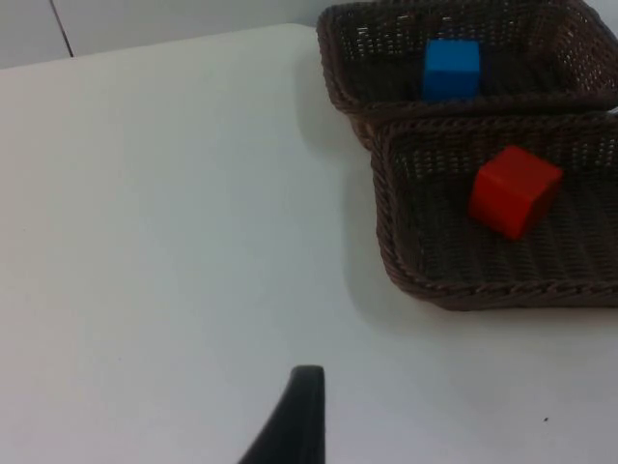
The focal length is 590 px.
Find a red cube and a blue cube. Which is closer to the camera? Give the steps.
Red cube: pixel (514, 189), depth ≈ 46.1 cm
Blue cube: pixel (451, 68), depth ≈ 56.0 cm
Depths: 46.1 < 56.0
Closer: red cube
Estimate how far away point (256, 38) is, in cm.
72.8
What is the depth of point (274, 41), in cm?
72.4
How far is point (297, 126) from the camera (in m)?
0.62
